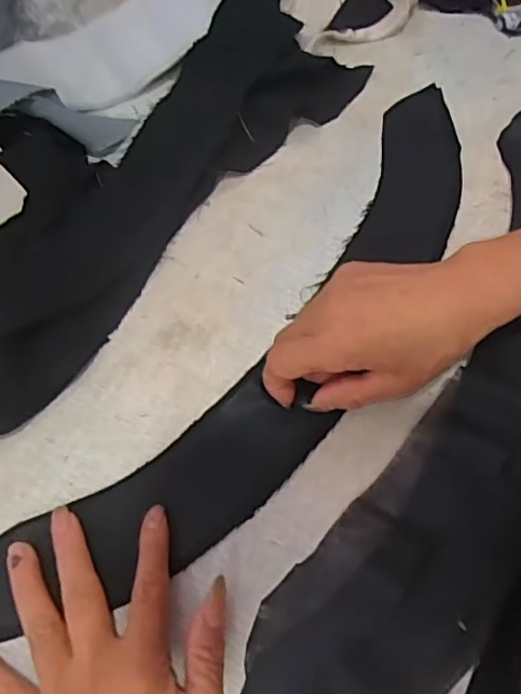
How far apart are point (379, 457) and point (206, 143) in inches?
10.28

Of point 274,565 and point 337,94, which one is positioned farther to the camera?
point 337,94

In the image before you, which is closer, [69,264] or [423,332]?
[423,332]

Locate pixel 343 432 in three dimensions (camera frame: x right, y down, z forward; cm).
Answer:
(5.0, 4.9, 36.8)

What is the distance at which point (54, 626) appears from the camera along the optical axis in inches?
12.42

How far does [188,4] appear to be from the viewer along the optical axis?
483 mm

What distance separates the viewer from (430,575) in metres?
0.319

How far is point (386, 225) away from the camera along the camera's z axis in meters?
0.433

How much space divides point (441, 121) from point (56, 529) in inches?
15.51

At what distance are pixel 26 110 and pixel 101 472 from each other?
25.6 centimetres

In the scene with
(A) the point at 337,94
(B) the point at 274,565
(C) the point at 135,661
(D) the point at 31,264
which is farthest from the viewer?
(A) the point at 337,94

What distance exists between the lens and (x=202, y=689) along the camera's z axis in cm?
29.9

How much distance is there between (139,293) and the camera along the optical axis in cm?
42.0

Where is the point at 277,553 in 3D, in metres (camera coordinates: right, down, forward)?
(0.010, 0.109, 0.344)

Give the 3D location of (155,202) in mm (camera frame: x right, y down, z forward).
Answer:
(-76, -107, 447)

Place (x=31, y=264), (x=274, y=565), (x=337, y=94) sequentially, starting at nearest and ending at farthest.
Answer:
(x=274, y=565) → (x=31, y=264) → (x=337, y=94)

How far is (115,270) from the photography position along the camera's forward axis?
0.423 metres

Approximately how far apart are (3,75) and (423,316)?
37.0 cm

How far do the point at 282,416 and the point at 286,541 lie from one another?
0.225 feet

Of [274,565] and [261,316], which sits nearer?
[274,565]

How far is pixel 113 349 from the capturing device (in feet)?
1.318

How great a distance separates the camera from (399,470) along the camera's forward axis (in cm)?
35.1

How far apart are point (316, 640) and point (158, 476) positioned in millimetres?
120
